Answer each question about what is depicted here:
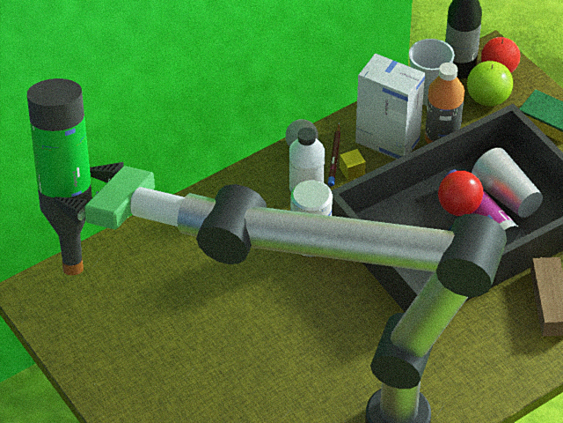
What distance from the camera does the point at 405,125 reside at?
289.8cm

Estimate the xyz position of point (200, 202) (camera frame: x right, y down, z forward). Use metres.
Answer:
(-0.112, -0.013, 2.359)

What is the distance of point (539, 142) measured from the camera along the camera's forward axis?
2.91 metres

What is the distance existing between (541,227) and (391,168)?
10.60 inches

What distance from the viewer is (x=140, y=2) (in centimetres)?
295.8

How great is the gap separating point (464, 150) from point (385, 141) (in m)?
0.14

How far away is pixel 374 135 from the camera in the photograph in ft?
9.70

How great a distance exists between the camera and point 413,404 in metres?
2.54

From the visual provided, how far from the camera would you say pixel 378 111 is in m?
2.91

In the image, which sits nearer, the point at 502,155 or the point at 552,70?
the point at 502,155

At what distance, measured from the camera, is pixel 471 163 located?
296.0 cm

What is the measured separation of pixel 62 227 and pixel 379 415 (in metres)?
0.55

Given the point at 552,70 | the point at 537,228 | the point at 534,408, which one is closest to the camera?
the point at 534,408

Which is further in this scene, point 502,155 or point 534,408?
point 502,155

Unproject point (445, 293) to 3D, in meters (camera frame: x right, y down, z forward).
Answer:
(0.220, 0.109, 2.302)

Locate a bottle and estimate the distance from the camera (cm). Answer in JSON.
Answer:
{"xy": [305, 158], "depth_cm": 284.1}

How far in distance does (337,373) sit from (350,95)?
0.96 metres

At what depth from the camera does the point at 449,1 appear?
13.621 feet
